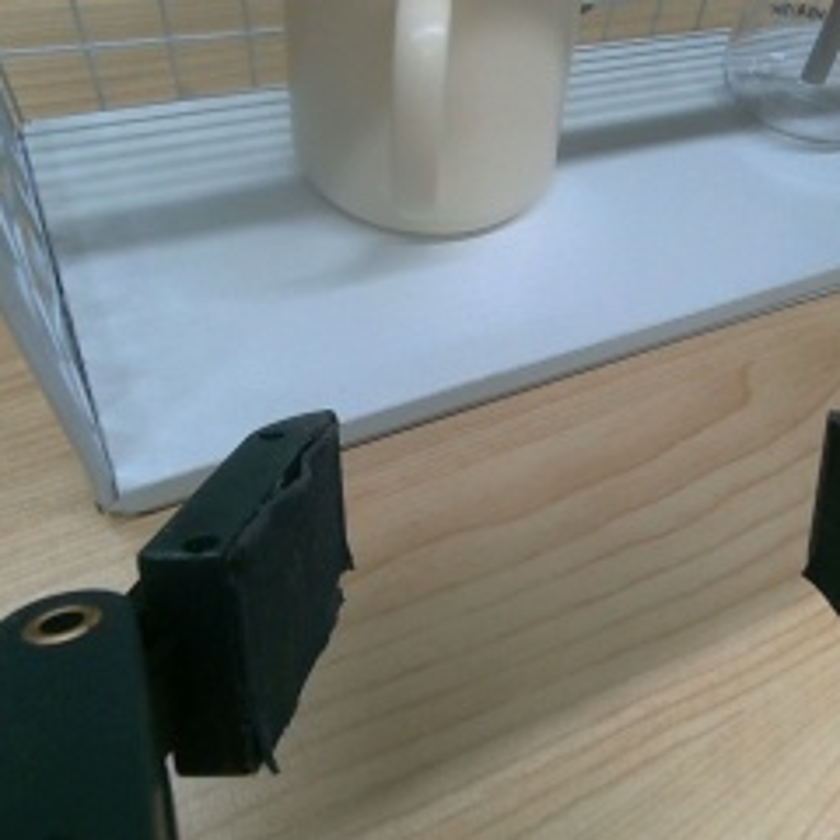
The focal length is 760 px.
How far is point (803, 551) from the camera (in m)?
0.20
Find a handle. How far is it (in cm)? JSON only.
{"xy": [414, 166], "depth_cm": 17.8}
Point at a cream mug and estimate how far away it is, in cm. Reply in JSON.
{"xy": [425, 78], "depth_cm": 16.5}
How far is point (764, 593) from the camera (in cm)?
19.6
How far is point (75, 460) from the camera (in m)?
0.19
